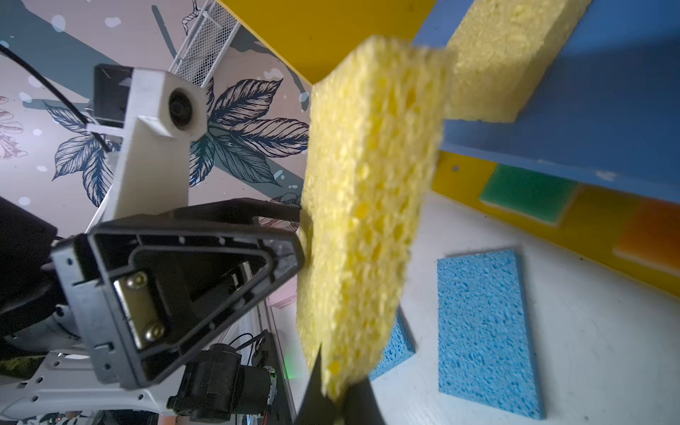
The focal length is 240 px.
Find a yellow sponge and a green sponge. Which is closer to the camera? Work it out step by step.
Yellow sponge: at (379, 99), depth ≈ 5.1 cm
Green sponge: at (537, 195), depth ≈ 20.9 cm
Compare the depths: 5.1 < 20.9
Closer: yellow sponge
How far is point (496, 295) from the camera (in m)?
0.215
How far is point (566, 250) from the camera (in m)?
0.199
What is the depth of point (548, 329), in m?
0.192
